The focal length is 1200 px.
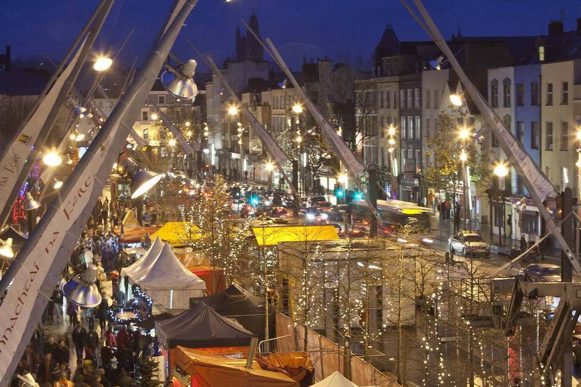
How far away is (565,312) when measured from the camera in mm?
17898

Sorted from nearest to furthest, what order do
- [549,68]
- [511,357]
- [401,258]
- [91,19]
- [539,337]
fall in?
[91,19], [539,337], [511,357], [401,258], [549,68]

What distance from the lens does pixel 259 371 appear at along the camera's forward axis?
2478 cm

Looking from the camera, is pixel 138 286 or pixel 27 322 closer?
pixel 27 322

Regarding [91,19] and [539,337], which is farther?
[539,337]

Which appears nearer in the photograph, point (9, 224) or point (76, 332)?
point (76, 332)

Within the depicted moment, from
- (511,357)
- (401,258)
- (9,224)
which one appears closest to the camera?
(511,357)

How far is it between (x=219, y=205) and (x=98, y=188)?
41.8m

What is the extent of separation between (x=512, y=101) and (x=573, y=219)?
1328 inches

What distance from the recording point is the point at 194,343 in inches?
1083

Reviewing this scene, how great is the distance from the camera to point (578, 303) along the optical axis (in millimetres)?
17650

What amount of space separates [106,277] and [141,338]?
18062mm

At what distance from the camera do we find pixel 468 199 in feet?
253

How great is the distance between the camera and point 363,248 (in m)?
34.9

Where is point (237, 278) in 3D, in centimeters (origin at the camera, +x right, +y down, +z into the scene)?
(-183, 292, 4133)

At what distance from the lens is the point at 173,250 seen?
2014 inches

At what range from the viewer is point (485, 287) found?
1252 inches

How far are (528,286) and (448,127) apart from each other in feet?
197

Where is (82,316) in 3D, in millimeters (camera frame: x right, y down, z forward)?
(-7010, 4133, 40372)

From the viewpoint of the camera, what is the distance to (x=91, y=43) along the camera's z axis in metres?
18.3

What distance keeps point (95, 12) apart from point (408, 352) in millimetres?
20593

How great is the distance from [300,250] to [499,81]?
154ft

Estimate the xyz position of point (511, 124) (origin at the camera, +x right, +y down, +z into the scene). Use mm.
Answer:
(14072, -4394, 76337)
